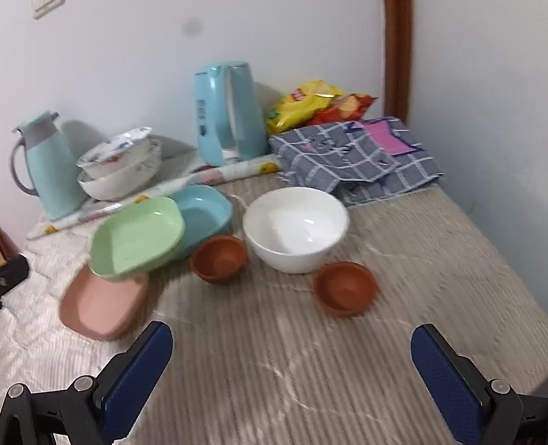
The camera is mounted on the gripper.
1. How far away does pixel (484, 92) sit from the point where this was shot (m)?
0.379 m
2. How far away does pixel (366, 409) sit from the point where this was shot (m)?
0.207 m
3. How far away does pixel (95, 236) sit from the point where this was shot (m)?
0.355 m
4. How far away does pixel (455, 245) sit from the point where this was shot (m)?
0.345 m
5. How far away does pixel (230, 21) sit from the point where this was shot (m)?
0.503 m
6. How far away does pixel (268, 77) sit from the point where this was shot (m)?
0.603 m
